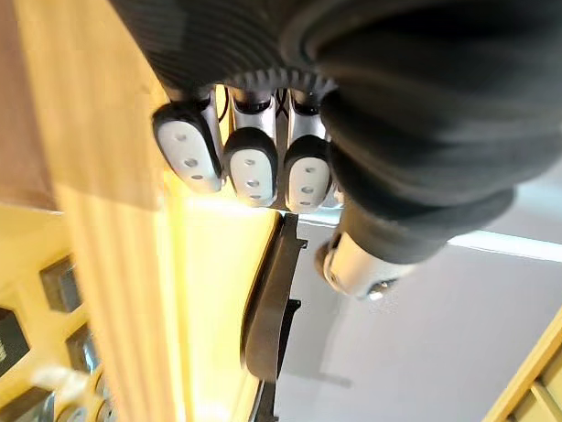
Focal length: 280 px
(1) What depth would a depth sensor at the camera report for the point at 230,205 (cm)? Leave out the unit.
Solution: 21.6
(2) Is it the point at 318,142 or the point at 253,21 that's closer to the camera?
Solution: point at 253,21
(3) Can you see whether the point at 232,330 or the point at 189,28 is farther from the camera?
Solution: point at 232,330
